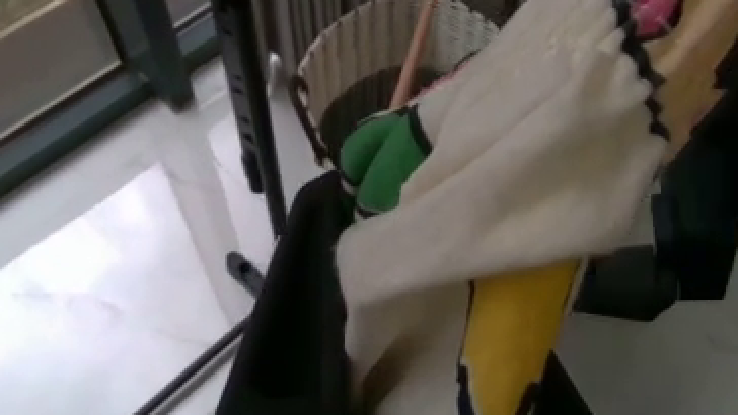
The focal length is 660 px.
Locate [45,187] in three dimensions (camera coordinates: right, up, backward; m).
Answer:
(-0.652, 0.041, -1.280)

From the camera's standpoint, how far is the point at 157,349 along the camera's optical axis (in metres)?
1.112

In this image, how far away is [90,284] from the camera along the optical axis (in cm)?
117.3

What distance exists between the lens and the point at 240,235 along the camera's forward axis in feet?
4.058

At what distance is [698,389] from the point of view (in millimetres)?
1122

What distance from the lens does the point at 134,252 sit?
121.2 centimetres

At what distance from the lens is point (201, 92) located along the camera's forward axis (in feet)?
4.692

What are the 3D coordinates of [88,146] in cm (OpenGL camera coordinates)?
(-58.8, 12.8, -133.7)

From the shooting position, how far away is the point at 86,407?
1054 millimetres

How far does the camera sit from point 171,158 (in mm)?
1327

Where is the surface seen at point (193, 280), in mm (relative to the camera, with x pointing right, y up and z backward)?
(-322, -133, -1185)

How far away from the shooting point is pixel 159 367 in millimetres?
1097
